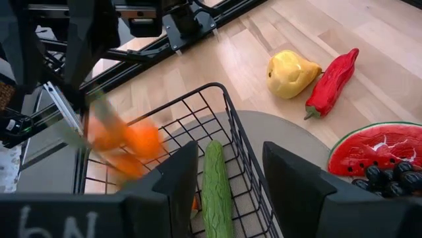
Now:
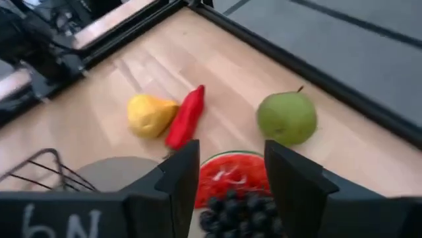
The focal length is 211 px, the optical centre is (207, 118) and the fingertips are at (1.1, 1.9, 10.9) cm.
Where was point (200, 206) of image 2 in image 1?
[350, 174]
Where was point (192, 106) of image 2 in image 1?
[342, 70]
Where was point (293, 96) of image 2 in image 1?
out of view
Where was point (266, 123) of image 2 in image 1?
out of view
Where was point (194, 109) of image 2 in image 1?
[344, 74]
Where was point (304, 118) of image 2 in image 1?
out of view
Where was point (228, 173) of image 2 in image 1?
[391, 146]
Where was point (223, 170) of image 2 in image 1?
[385, 141]
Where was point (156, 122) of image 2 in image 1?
[301, 81]
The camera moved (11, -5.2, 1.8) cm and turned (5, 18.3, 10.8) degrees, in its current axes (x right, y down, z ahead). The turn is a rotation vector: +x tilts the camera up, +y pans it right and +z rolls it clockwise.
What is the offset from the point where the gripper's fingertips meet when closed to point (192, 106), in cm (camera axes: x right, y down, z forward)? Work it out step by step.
Match in image 1: (342, 70)
Lens distortion: small
Corrected for the turn = (342, 70) rotated by (-5, -18.3, -10.8) degrees = (252, 79)
Parallax in x = 252 - 192 = 60 px
Pixels from centre = 252 - 207 = 45 px
Depth = (focal length · move right - pixels from centre · move ahead) / parallax = (211 · 11 - 45 · 1.8) / 60 = (2321 - 81) / 60 = 2240 / 60 = 37.3 cm
Right of the camera = (x - centre x) · depth / focal length = (192 - 207) · 37.3 / 211 = -2.7 cm
Down from the camera = (y - centre y) · depth / focal length = (106 - 118) · 37.3 / 211 = -2.1 cm
From the fingertips = (right, down, depth) - fingertips = (-2.7, -2.1, 37.3) - (1.1, 1.9, 10.9) = (-3.8, -4.0, 26.4) cm
Is that point where the fingertips would close? no
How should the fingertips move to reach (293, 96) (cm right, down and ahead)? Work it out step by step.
Match in image 1: out of view, so can't triangulate
Depth by eye ≈ 28.8 cm
Right of the camera = (x - centre x) · depth / focal length = (293 - 207) · 28.8 / 211 = 11.7 cm
Down from the camera = (y - centre y) · depth / focal length = (96 - 118) · 28.8 / 211 = -3.0 cm
From the fingertips = (right, down, depth) - fingertips = (11.7, -3.0, 28.8) - (1.1, 1.9, 10.9) = (10.6, -4.9, 17.9) cm
Is that point where the fingertips would close? no
